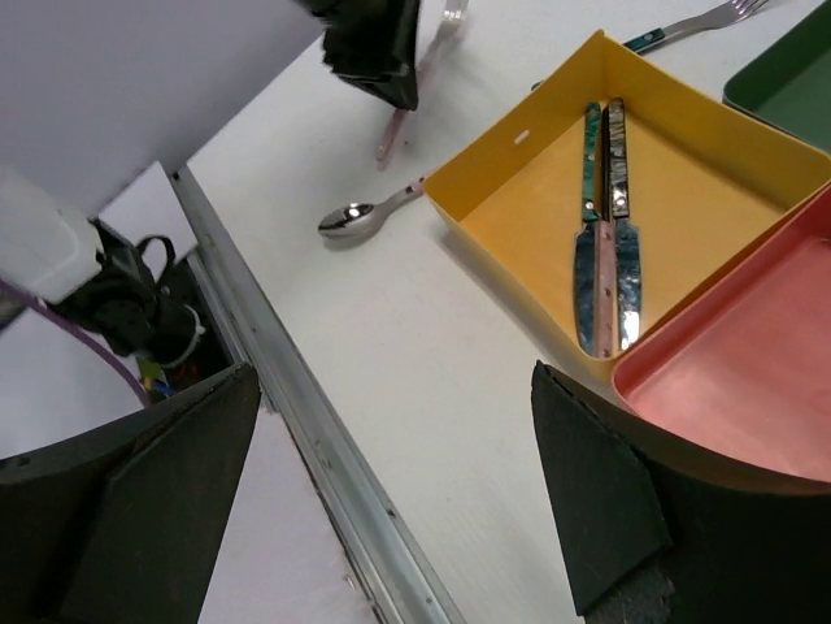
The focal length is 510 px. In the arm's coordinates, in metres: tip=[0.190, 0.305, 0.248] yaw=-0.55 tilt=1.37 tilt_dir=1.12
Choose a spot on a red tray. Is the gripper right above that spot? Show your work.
Red tray: at (734, 376)
Where the gripper would land: (547, 488)
Error right in the picture ≈ 0.124 m
Error up in the picture ≈ 0.060 m
Picture right, in the arm's axes = (cos(yaw), sin(yaw)) = (cos(-0.55), sin(-0.55)) = (0.853, -0.523)
Picture up, in the arm's axes = (-sin(yaw), cos(yaw)) = (0.523, 0.853)
Move = error right × picture right + error up × picture up = 0.124 × (0.853, -0.523) + 0.060 × (0.523, 0.853) = (0.137, -0.014) m
Target = tip + move = (0.190, 0.305) + (0.137, -0.014) = (0.327, 0.291) m
Distance to move = √(0.137² + (-0.014)²) = 0.138 m
Lined up (within 0.02 m)? 0.138 ≥ 0.02, so no
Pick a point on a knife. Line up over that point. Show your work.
Knife: at (627, 243)
Where the gripper would land: (547, 488)
Error right in the picture ≈ 0.078 m
Error up in the picture ≈ 0.167 m
Picture right, in the arm's axes = (cos(yaw), sin(yaw)) = (cos(-0.55), sin(-0.55)) = (0.853, -0.523)
Picture up, in the arm's axes = (-sin(yaw), cos(yaw)) = (0.523, 0.853)
Move = error right × picture right + error up × picture up = 0.078 × (0.853, -0.523) + 0.167 × (0.523, 0.853) = (0.154, 0.102) m
Target = tip + move = (0.190, 0.305) + (0.154, 0.102) = (0.344, 0.407) m
Distance to move = √(0.154² + 0.102²) = 0.185 m
Lined up before the move (within 0.02 m)? 0.185 ≥ 0.02, so no
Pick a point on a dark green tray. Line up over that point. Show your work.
Dark green tray: at (783, 90)
Where the gripper would land: (547, 488)
Error right in the picture ≈ 0.204 m
Error up in the picture ≈ 0.267 m
Picture right, in the arm's axes = (cos(yaw), sin(yaw)) = (cos(-0.55), sin(-0.55)) = (0.853, -0.523)
Picture up, in the arm's axes = (-sin(yaw), cos(yaw)) = (0.523, 0.853)
Move = error right × picture right + error up × picture up = 0.204 × (0.853, -0.523) + 0.267 × (0.523, 0.853) = (0.314, 0.121) m
Target = tip + move = (0.190, 0.305) + (0.314, 0.121) = (0.504, 0.426) m
Distance to move = √(0.314² + 0.121²) = 0.337 m
Lined up before the move (within 0.02 m)? 0.337 ≥ 0.02, so no
